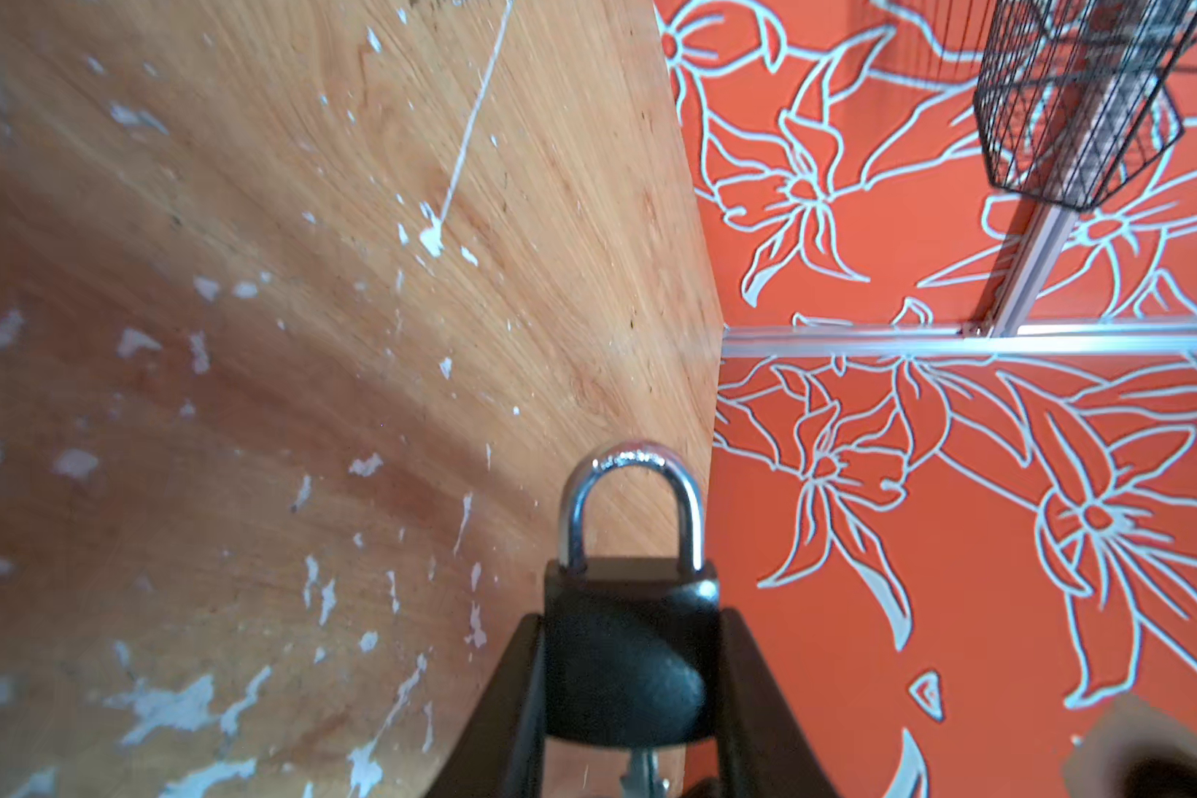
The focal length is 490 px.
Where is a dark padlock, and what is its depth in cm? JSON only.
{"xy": [630, 609], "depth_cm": 8.4}
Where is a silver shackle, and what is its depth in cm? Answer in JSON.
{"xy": [694, 524], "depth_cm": 8.7}
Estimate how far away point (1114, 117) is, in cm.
43.1
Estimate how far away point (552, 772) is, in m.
0.06
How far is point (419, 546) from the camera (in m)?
0.17
